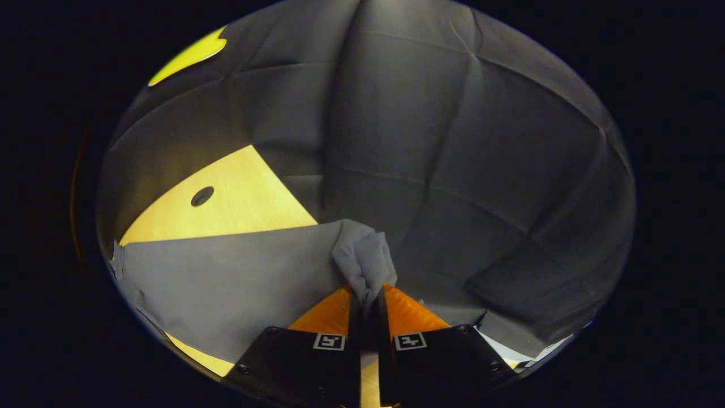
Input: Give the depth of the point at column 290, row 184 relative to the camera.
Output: Approximately 49.2cm
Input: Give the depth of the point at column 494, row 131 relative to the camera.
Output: Approximately 27.8cm
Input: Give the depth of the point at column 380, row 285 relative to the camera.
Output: Approximately 13.8cm
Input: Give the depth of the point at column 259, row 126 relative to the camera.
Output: Approximately 36.1cm
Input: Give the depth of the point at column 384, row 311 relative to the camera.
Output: Approximately 9.9cm
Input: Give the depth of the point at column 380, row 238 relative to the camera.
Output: Approximately 17.6cm
